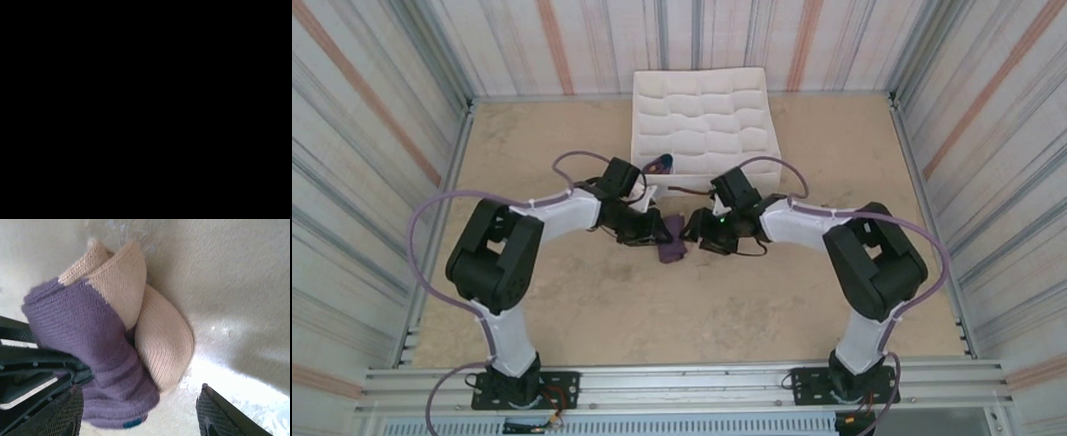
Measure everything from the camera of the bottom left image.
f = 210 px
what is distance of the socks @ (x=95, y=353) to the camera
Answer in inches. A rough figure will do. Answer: about 4 inches
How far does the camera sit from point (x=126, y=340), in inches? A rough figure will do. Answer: about 4 inches
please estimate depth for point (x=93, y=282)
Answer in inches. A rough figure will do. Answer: about 3 inches
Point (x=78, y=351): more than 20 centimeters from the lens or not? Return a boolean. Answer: false
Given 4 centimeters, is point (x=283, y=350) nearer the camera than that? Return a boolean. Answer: false
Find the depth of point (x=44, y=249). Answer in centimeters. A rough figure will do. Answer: about 19 centimeters
